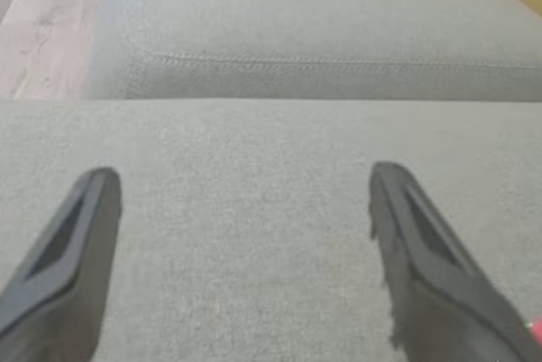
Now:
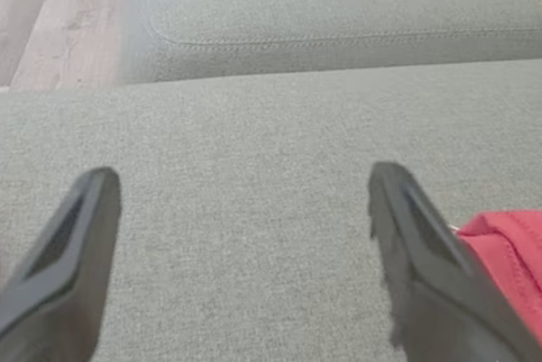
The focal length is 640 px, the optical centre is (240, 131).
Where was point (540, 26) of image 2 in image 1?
[534, 65]
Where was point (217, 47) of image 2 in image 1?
[196, 63]
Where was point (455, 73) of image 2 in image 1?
[453, 115]
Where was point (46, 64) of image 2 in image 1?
[13, 60]
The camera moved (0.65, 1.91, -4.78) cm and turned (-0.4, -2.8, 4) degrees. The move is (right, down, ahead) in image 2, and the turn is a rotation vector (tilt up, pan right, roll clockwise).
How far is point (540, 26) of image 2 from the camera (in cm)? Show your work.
Match in image 1: (534, 65)
Lens distortion: small
With the camera's turn undone = (534, 65) rotated by (0.4, 2.8, -4) degrees = (567, 37)
Shift in x = 567 - 540 = 27 px
Pixels from centre = 567 - 240 = 327 px
Depth = (focal length * move right - pixels from centre * move ahead) / shift = (640 * 0.65 - 327 * (-4.78)) / 27 = (416 - (-1563.06)) / 27 = 1979.06 / 27 = 73.3 cm
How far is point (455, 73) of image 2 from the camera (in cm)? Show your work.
Match in image 1: (453, 115)
Lens distortion: small
With the camera's turn undone = (453, 115) rotated by (0.4, 2.8, -4) degrees = (487, 94)
Shift in x = 487 - 455 = 32 px
Pixels from centre = 487 - 240 = 247 px
Depth = (focal length * move right - pixels from centre * move ahead) / shift = (640 * 0.65 - 247 * (-4.78)) / 32 = (416 - (-1180.66)) / 32 = 1596.66 / 32 = 49.9 cm
